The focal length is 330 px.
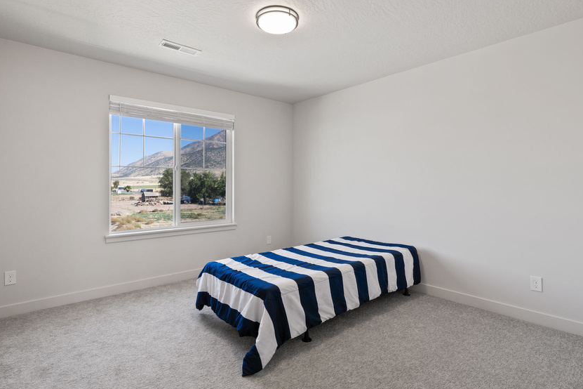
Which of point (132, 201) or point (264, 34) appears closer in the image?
point (264, 34)

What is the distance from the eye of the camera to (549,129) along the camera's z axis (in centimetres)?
267

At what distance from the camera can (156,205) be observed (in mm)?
3977

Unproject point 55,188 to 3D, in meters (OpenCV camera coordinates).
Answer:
(-2.30, -0.06, 3.23)

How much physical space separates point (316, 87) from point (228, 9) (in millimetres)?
2052

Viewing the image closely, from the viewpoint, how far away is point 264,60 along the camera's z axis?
3382 millimetres

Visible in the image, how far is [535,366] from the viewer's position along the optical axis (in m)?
2.11

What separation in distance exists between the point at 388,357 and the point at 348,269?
78cm

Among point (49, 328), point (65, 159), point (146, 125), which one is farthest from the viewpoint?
point (146, 125)

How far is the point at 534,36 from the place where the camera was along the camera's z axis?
2.71 metres

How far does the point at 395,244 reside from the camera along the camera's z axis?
382cm

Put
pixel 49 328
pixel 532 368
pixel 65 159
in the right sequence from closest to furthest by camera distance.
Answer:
pixel 532 368, pixel 49 328, pixel 65 159

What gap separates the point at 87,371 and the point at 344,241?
272 centimetres

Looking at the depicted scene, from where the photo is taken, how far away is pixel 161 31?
2.78 metres

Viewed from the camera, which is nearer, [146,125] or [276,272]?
[276,272]

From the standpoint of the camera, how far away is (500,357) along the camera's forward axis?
223 cm

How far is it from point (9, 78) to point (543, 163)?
187 inches

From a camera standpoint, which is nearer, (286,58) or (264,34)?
(264,34)

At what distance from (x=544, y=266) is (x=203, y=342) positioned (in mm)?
2869

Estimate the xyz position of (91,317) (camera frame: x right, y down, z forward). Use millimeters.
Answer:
(-1791, 1101, 2984)

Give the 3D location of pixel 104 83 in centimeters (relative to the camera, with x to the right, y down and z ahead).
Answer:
(-199, -118, 348)

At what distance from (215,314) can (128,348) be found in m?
0.73

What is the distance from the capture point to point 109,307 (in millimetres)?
3215
